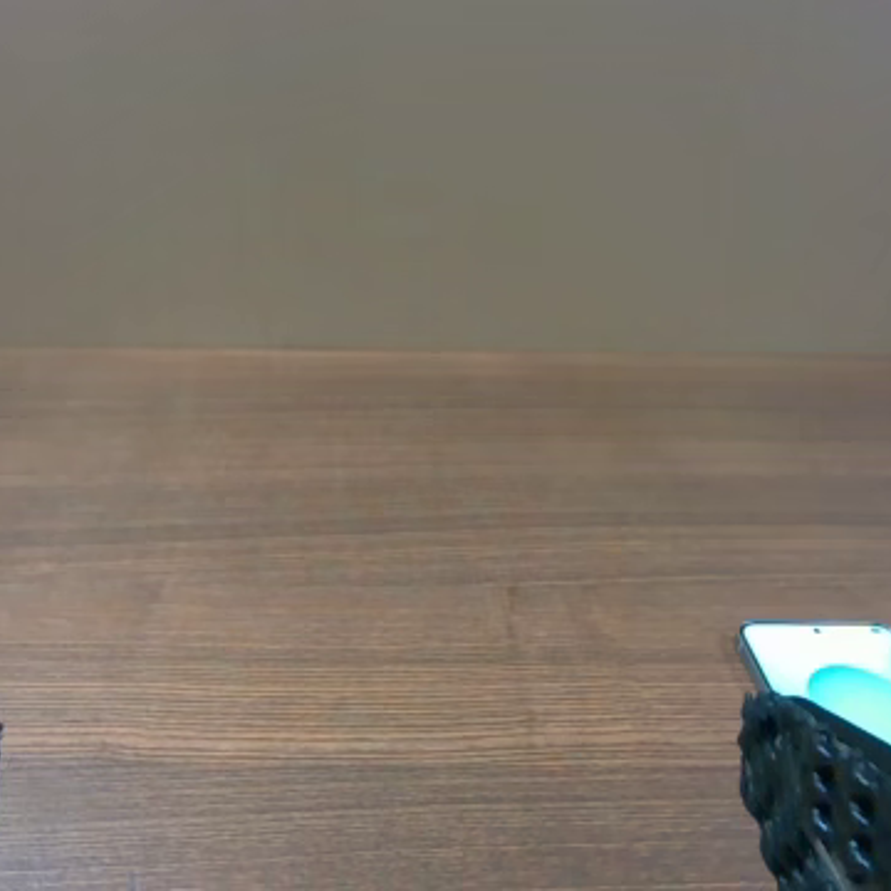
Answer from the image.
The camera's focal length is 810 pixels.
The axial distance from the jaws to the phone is 0.192 m.
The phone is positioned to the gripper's right.
